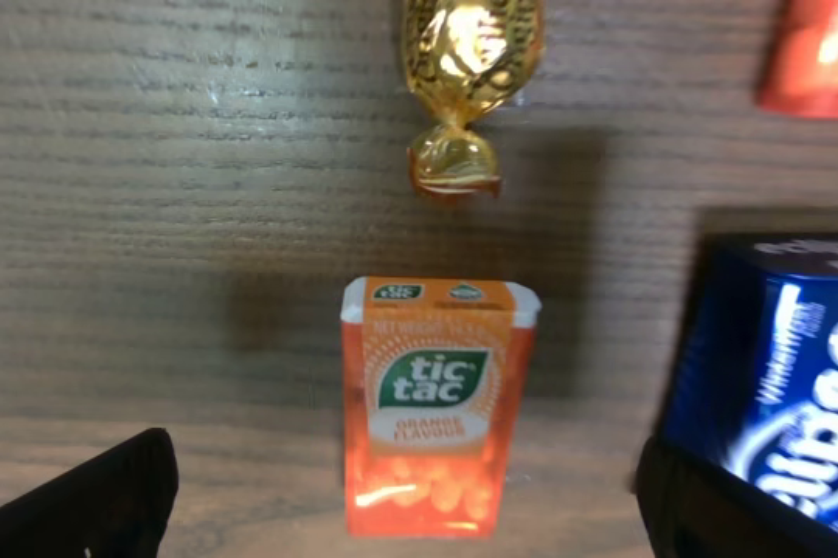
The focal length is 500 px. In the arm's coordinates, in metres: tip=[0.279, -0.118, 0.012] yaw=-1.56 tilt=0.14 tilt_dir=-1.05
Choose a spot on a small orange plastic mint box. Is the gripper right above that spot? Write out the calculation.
Small orange plastic mint box: pixel (438, 406)
Where the gripper would land: (394, 432)
Offset right in the image ≈ 0.009 m
Offset up in the image ≈ 0.006 m
Image right, in the arm's axes = (cos(yaw), sin(yaw)) = (cos(-1.56), sin(-1.56)) = (0.011, -1.000)
Image up, in the arm's axes = (-sin(yaw), cos(yaw)) = (1.000, 0.011)
Move = offset right × image right + offset up × image up = 0.009 × (0.011, -1.000) + 0.006 × (1.000, 0.011) = (0.006, -0.009) m
Target = tip + move = (0.279, -0.118) + (0.006, -0.009) = (0.285, -0.127) m
Length of the move = √(0.006² + (-0.009)²) = 0.011 m
Lined up (within 0.02 m)? 0.011 < 0.02, so yes
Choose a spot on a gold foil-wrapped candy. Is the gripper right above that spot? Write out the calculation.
Gold foil-wrapped candy: pixel (464, 70)
Where the gripper would land: (394, 432)
Offset right in the image ≈ 0.014 m
Offset up in the image ≈ 0.070 m
Image right, in the arm's axes = (cos(yaw), sin(yaw)) = (cos(-1.56), sin(-1.56)) = (0.011, -1.000)
Image up, in the arm's axes = (-sin(yaw), cos(yaw)) = (1.000, 0.011)
Move = offset right × image right + offset up × image up = 0.014 × (0.011, -1.000) + 0.070 × (1.000, 0.011) = (0.070, -0.013) m
Target = tip + move = (0.279, -0.118) + (0.070, -0.013) = (0.349, -0.131) m
Length of the move = √(0.070² + (-0.013)²) = 0.071 m
Lined up (within 0.02 m)? 0.071 ≥ 0.02, so no
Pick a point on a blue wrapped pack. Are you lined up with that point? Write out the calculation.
Blue wrapped pack: pixel (801, 394)
Where the gripper would land: (394, 432)
Offset right in the image ≈ 0.077 m
Offset up in the image ≈ 0.012 m
Image right, in the arm's axes = (cos(yaw), sin(yaw)) = (cos(-1.56), sin(-1.56)) = (0.011, -1.000)
Image up, in the arm's axes = (-sin(yaw), cos(yaw)) = (1.000, 0.011)
Move = offset right × image right + offset up × image up = 0.077 × (0.011, -1.000) + 0.012 × (1.000, 0.011) = (0.013, -0.077) m
Target = tip + move = (0.279, -0.118) + (0.013, -0.077) = (0.292, -0.195) m
Length of the move = √(0.013² + (-0.077)²) = 0.078 m
Lined up (within 0.02 m)? 0.078 ≥ 0.02, so no
